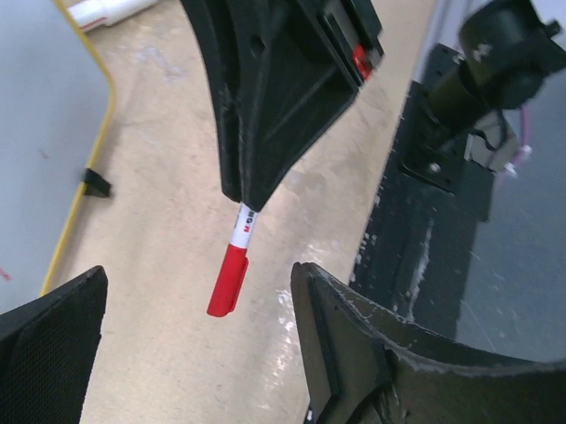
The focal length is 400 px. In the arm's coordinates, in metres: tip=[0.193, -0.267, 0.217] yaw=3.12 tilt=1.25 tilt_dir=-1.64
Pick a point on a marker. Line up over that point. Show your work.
Marker: at (236, 261)
Where the gripper would land: (175, 326)
Offset right in the image: about 0.024 m
Offset up in the image: about 0.020 m
Image right, in the arm's axes = (cos(yaw), sin(yaw)) = (cos(3.12), sin(3.12)) = (-1.000, 0.022)
Image up, in the arm's axes = (-sin(yaw), cos(yaw)) = (-0.022, -1.000)
Move = offset right * image right + offset up * image up = 0.024 * (-1.000, 0.022) + 0.020 * (-0.022, -1.000) = (-0.024, -0.019) m
Target = tip + move = (0.193, -0.267) + (-0.024, -0.019) = (0.169, -0.286) m
Distance to move = sqrt((-0.024)^2 + (-0.019)^2) = 0.031 m
Already lined up (within 0.02 m)? 0.031 >= 0.02, so no
